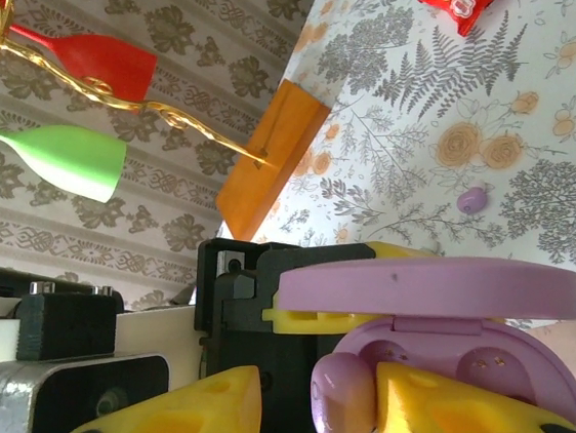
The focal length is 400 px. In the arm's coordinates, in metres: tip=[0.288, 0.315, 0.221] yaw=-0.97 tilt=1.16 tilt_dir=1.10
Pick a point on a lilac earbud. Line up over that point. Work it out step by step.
Lilac earbud: pixel (342, 378)
Spot straight below the gripper: (319, 384)
Offset right in the picture ~ 0.006 m
Offset up in the picture ~ 0.001 m
Picture right, in the arm's axes = (cos(yaw), sin(yaw)) = (cos(-0.97), sin(-0.97)) = (0.565, -0.825)
Picture up, in the arm's axes = (-sin(yaw), cos(yaw)) = (0.825, 0.565)
Move = offset right * picture right + offset up * picture up = 0.006 * (0.565, -0.825) + 0.001 * (0.825, 0.565) = (0.004, -0.004) m
Goal = tip + move = (0.288, 0.315) + (0.004, -0.004) = (0.292, 0.311) m
Distance to move = sqrt(0.004**2 + (-0.004)**2) = 0.006 m
Lined up before moving (within 0.02 m)? 0.006 < 0.02, so yes
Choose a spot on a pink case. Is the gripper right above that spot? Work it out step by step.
Pink case: pixel (440, 299)
Spot straight below the gripper: (319, 384)
Offset right in the picture ~ 0.041 m
Offset up in the picture ~ 0.007 m
Picture right, in the arm's axes = (cos(yaw), sin(yaw)) = (cos(-0.97), sin(-0.97)) = (0.565, -0.825)
Picture up, in the arm's axes = (-sin(yaw), cos(yaw)) = (0.825, 0.565)
Move = offset right * picture right + offset up * picture up = 0.041 * (0.565, -0.825) + 0.007 * (0.825, 0.565) = (0.029, -0.030) m
Goal = tip + move = (0.288, 0.315) + (0.029, -0.030) = (0.317, 0.285) m
Distance to move = sqrt(0.029**2 + (-0.030)**2) = 0.042 m
Lined up (within 0.02 m)? 0.042 >= 0.02, so no
